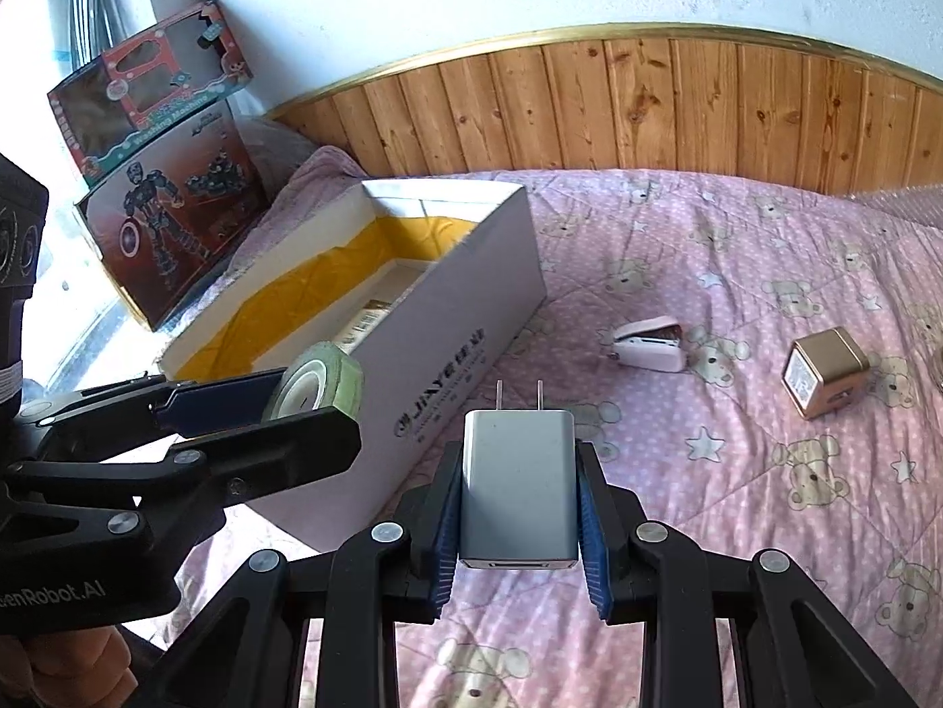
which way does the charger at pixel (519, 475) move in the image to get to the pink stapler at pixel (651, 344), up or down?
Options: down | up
up
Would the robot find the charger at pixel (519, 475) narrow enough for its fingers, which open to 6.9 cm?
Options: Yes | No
Yes
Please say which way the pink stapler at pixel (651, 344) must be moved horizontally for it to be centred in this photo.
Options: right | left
left
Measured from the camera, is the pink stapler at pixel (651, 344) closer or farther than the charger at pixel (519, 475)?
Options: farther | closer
farther
